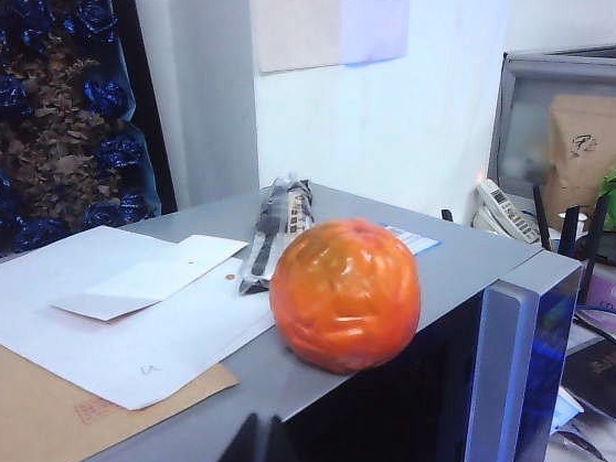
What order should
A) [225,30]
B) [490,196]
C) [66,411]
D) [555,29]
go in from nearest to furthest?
[66,411] → [225,30] → [490,196] → [555,29]

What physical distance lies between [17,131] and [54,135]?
0.036m

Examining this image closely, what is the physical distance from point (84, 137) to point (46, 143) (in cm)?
4.0

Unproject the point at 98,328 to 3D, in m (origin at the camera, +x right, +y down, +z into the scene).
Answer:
(-0.123, 0.057, 0.298)

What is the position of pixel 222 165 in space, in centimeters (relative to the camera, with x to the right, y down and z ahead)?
(-12.3, -9.4, 71.9)

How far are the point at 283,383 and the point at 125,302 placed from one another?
0.126 m

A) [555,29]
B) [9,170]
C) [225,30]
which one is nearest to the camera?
[9,170]

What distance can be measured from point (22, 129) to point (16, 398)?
386 mm

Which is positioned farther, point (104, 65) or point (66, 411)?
point (104, 65)

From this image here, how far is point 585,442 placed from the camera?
54.4 cm

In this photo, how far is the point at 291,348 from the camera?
0.259 metres

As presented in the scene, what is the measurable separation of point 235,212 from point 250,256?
11.5 cm

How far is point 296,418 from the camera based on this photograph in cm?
23.9

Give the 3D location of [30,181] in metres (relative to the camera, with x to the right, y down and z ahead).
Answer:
(-0.295, -0.053, 0.538)

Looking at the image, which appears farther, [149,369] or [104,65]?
[104,65]

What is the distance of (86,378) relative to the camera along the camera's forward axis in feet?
0.839

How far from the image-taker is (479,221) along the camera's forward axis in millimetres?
1043

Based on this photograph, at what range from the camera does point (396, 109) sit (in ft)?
2.633

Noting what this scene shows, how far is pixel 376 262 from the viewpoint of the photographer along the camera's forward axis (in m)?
0.232

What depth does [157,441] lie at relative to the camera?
0.725 feet

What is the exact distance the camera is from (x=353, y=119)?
0.743m

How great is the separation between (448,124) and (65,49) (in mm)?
633
